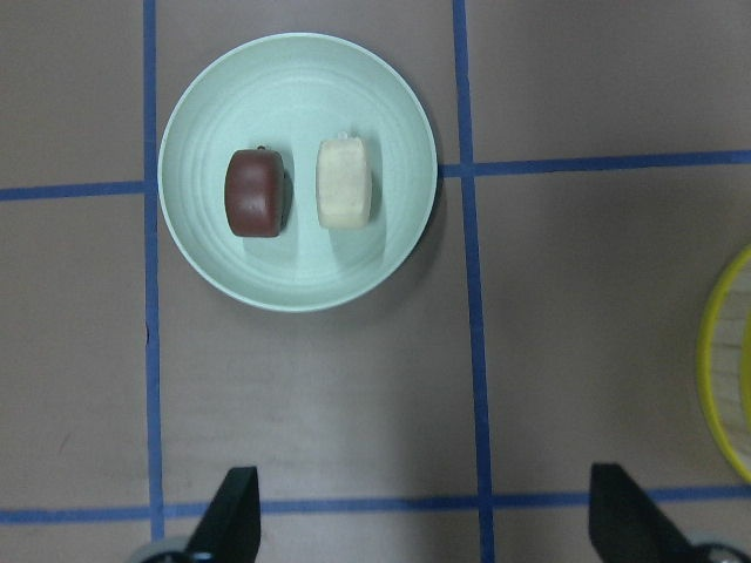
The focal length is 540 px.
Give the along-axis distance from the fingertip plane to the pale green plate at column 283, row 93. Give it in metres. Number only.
0.272
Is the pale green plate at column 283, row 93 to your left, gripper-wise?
Yes.
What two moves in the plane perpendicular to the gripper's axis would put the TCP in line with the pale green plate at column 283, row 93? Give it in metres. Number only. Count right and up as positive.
(-0.085, 0.175)
